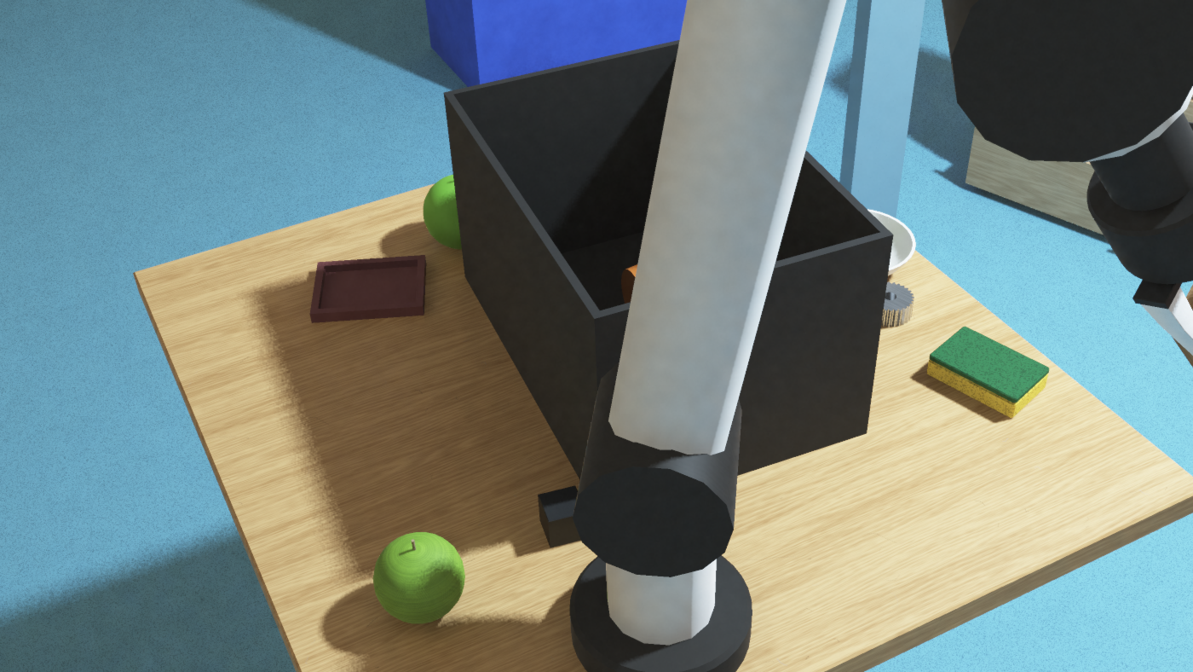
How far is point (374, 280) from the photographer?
4.635ft

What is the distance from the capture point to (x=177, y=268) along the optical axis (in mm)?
1445

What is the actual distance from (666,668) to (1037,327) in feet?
5.731

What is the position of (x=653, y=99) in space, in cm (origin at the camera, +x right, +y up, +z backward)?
(5.8, 24.2, -136.7)

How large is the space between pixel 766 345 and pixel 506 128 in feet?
1.263

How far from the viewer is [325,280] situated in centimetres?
141.5

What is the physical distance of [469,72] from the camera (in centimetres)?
324.8

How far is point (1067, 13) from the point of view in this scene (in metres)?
0.574

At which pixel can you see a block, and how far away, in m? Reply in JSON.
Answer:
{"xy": [558, 516], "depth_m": 1.103}

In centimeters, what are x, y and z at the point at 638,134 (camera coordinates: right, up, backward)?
(4.4, 20.9, -138.6)

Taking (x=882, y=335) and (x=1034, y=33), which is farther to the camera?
(x=882, y=335)

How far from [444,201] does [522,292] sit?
255mm

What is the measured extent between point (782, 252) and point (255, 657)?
1141 millimetres

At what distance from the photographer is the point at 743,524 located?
1.134 m

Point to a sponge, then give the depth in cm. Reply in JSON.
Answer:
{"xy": [988, 371], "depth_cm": 123.8}

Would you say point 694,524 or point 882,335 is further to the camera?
point 882,335

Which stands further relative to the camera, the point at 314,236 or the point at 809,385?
the point at 314,236

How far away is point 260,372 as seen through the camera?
1307 millimetres

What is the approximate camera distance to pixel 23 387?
2.479 metres
